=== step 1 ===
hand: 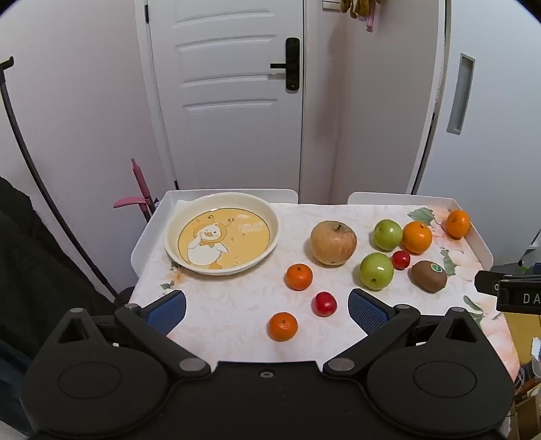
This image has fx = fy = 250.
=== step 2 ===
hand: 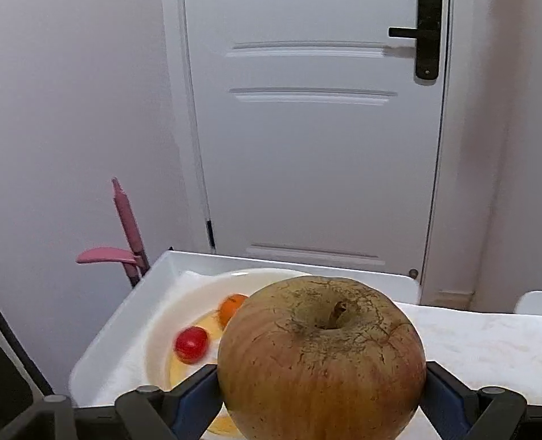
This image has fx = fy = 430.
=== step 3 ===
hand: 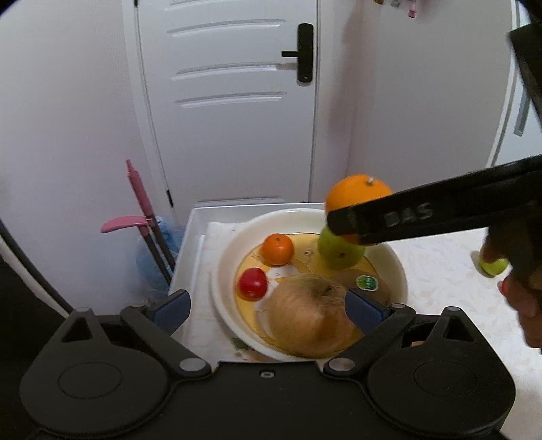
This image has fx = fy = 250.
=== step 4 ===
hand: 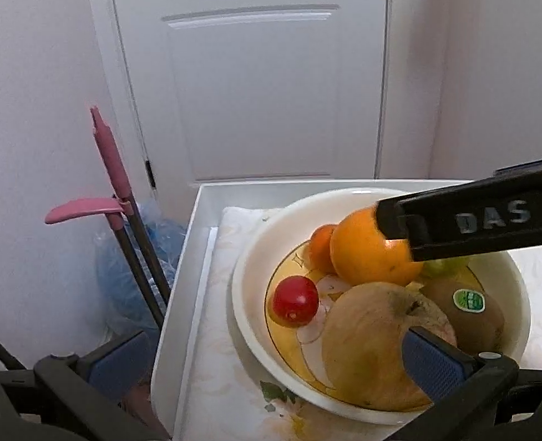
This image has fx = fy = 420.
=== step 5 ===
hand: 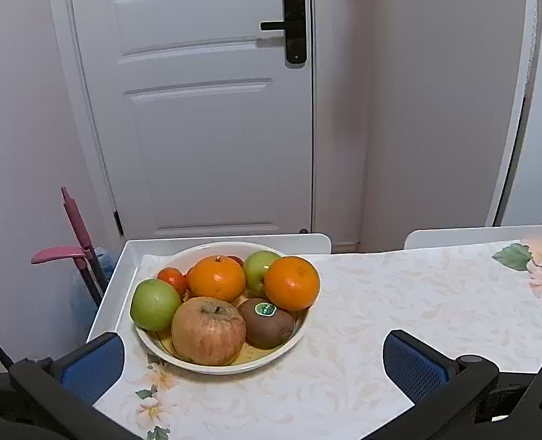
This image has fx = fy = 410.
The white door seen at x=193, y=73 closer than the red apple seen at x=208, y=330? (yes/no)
no
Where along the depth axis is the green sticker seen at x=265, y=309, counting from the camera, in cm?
40.4
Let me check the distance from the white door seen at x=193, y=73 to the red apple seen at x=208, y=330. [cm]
106.5
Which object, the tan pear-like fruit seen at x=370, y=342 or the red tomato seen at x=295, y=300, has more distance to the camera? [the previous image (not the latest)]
red tomato
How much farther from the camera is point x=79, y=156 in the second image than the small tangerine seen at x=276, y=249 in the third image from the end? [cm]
66.6
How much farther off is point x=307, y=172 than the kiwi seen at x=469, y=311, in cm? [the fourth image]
114.1
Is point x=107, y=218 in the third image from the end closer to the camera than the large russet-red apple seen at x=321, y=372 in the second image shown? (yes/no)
no
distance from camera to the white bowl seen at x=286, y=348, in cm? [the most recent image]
37.3
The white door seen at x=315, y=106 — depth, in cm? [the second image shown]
121.3
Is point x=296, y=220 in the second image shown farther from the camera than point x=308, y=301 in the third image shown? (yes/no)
yes
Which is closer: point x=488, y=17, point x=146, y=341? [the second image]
point x=146, y=341
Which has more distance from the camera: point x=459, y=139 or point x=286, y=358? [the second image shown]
point x=459, y=139
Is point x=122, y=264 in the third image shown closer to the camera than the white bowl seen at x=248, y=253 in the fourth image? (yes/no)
no
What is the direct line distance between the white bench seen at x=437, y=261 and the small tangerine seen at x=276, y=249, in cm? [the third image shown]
22.6
